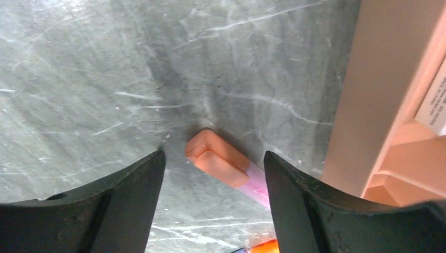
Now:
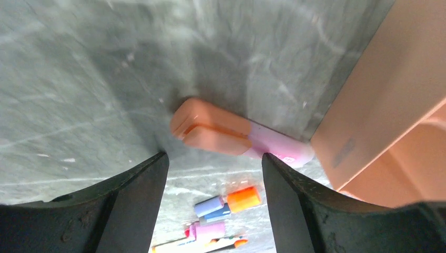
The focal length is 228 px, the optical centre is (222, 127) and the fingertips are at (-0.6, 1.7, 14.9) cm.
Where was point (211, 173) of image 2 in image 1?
[233, 223]
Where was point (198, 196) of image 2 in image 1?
[224, 247]
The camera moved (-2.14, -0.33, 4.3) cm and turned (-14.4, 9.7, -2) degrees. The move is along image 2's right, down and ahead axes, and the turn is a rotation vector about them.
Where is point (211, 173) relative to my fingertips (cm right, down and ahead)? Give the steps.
In image 1: (233, 223)
Lens distortion: small
With the camera's turn undone = (233, 223) rotated by (14.4, -9.7, 2) degrees = (192, 161)
Disparity in x = 192 - 211 = -19 px
Pixels from centre = 192 - 222 = -30 px
Depth = (focal length * move right - pixels from centre * move ahead) / disparity = (228 * (-2.14) - (-30) * 4.3) / (-19) = (-487.92 - (-129)) / (-19) = -358.92 / (-19) = 18.9 cm
Right of the camera = (x - centre x) * depth / focal length = (211 - 222) * 18.9 / 228 = -0.9 cm
Down from the camera = (y - centre y) * depth / focal length = (173 - 127) * 18.9 / 228 = 3.8 cm
From the fingertips = (right, down, depth) - fingertips = (-0.9, 3.8, 18.9) - (-0.6, 1.7, 14.9) = (-0.3, 2.1, 4.0) cm
Between the fingers? no
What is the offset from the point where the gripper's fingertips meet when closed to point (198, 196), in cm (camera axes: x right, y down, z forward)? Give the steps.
In image 1: (224, 247)
Lens distortion: small, but the parallax is too slight for a reliable depth
Estimated depth: about 22.5 cm
Right of the camera = (x - centre x) * depth / focal length = (198 - 222) * 22.5 / 228 = -2.4 cm
Down from the camera = (y - centre y) * depth / focal length = (196 - 127) * 22.5 / 228 = 6.8 cm
From the fingertips = (right, down, depth) - fingertips = (-2.4, 6.8, 22.5) - (-0.6, 1.7, 14.9) = (-1.8, 5.1, 7.6) cm
Between the fingers? no
